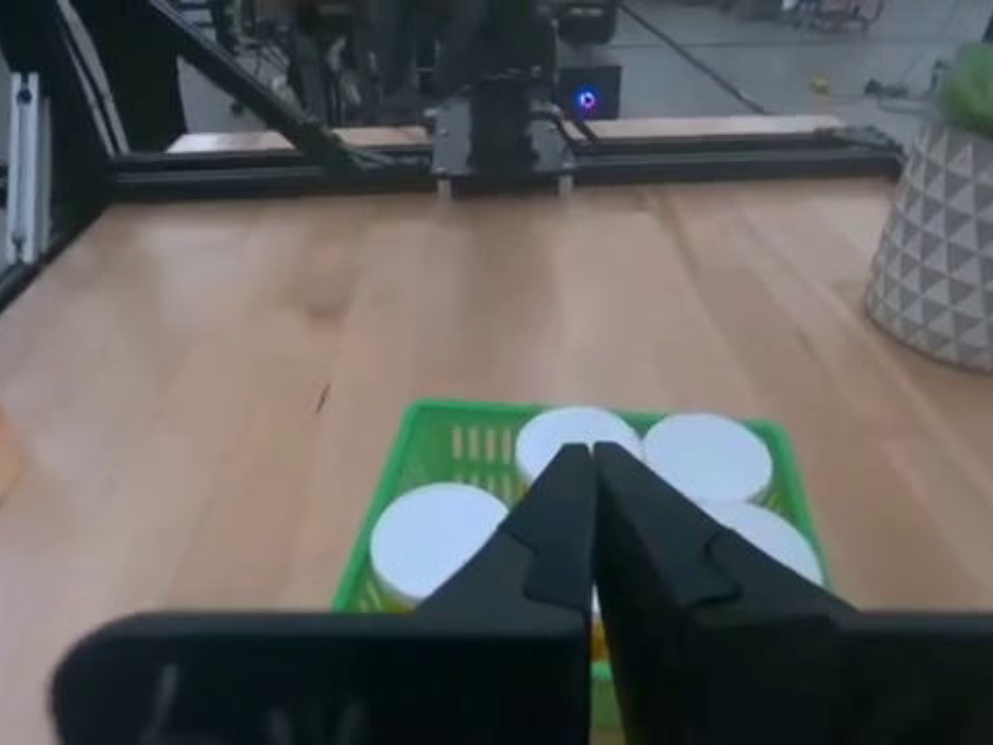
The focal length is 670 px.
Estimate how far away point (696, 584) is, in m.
0.062
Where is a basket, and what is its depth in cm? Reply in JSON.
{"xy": [456, 433], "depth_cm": 28.0}
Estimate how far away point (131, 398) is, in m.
0.368
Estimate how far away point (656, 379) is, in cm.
38.1
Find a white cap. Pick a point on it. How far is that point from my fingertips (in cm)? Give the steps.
Where the fingertips would meet: at (592, 486), depth ≈ 10.9 cm
White cap: at (437, 524), depth ≈ 21.0 cm
Ahead = object depth - fingertip depth = 21.0 - 10.9 = 10.1 cm
Right of the fingertips ≈ -3.8 cm
Down from the fingertips ≈ 2.9 cm
Straight-line distance = √(ahead² + right² + down²) = √(10.1² + (-3.8)² + 2.9²) = 11.2 cm
